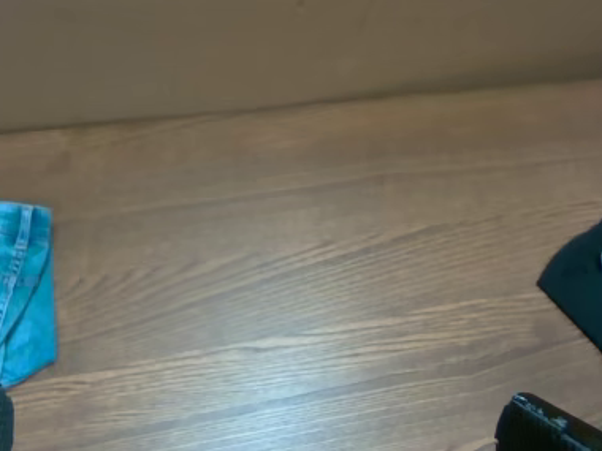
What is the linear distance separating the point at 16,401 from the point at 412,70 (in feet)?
2.383

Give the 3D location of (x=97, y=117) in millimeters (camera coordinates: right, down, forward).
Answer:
(-302, -159, 739)

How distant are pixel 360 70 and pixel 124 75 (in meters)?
0.356

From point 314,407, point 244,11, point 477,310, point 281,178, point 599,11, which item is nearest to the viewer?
point 314,407

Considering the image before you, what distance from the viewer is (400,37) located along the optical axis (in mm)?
764

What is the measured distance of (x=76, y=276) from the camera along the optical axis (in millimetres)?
619

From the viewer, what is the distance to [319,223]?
72.5 centimetres

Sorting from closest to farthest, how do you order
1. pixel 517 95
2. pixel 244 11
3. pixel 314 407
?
1. pixel 314 407
2. pixel 244 11
3. pixel 517 95

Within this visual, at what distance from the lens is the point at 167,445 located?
53.6 centimetres

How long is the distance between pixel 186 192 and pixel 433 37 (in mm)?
433

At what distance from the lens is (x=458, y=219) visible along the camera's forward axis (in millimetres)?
771

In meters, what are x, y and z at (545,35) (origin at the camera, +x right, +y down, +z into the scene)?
(0.389, -0.304, 0.856)

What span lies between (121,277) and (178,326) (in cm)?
9.8

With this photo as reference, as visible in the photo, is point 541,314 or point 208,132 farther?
point 208,132

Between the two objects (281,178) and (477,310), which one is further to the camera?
(281,178)

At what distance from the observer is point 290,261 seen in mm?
684

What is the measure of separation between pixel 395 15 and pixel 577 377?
1.738ft

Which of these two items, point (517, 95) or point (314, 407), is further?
point (517, 95)

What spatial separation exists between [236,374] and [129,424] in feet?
0.427

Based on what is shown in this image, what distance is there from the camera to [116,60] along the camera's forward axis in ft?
2.144

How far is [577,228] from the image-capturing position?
80.0 centimetres

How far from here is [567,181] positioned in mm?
850

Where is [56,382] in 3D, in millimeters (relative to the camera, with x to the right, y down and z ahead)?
(-273, 175, 549)
